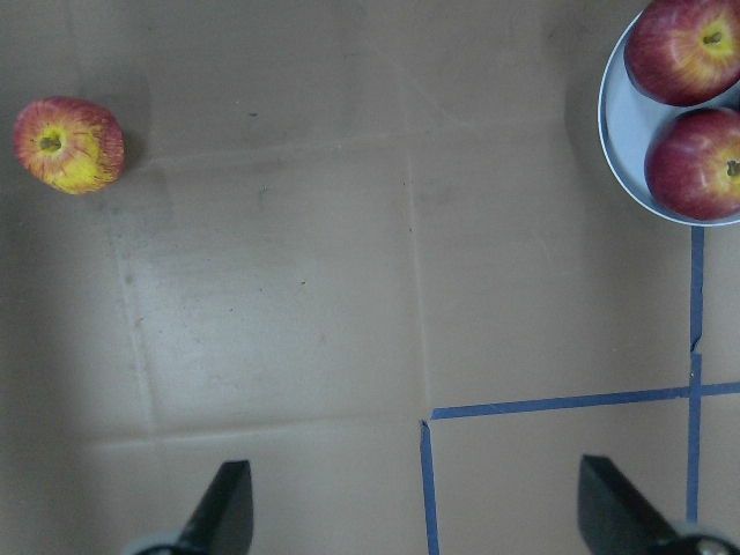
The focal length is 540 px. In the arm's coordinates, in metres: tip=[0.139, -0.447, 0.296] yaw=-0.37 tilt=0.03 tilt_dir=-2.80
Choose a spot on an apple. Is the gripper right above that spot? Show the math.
Apple: pixel (67, 139)
Spot straight below the gripper: (397, 304)
Offset right in the picture: about -0.228 m
Offset up in the picture: about 0.135 m
Picture right, in the arm's axes = (cos(yaw), sin(yaw)) = (cos(-0.37), sin(-0.37)) = (0.932, -0.362)
Picture up, in the arm's axes = (-sin(yaw), cos(yaw)) = (0.362, 0.932)
Move = offset right * picture right + offset up * picture up = -0.228 * (0.932, -0.362) + 0.135 * (0.362, 0.932) = (-0.164, 0.208) m
New position = tip + move = (0.139, -0.447) + (-0.164, 0.208) = (-0.025, -0.239) m
Length of the move = sqrt((-0.164)^2 + 0.208^2) = 0.265 m
Lined up (within 0.02 m)? 0.265 >= 0.02, so no
